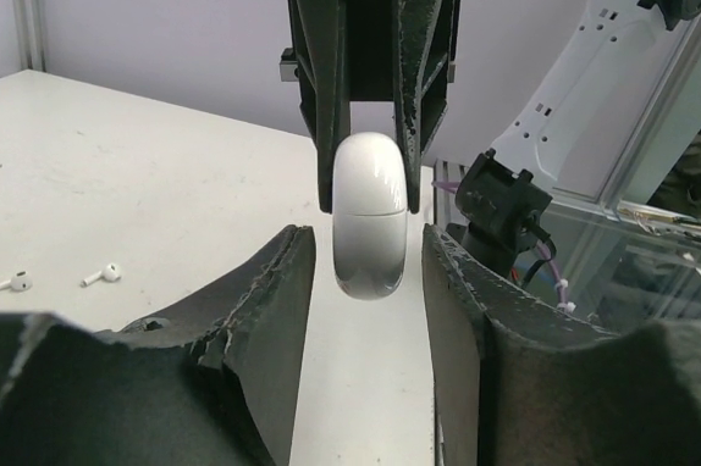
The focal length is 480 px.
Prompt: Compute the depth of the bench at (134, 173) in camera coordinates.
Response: 59.4 cm

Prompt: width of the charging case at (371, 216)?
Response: 2.0 cm

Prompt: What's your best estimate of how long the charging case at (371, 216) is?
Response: 4.6 cm

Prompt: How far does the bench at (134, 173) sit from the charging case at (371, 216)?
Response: 55.3 cm

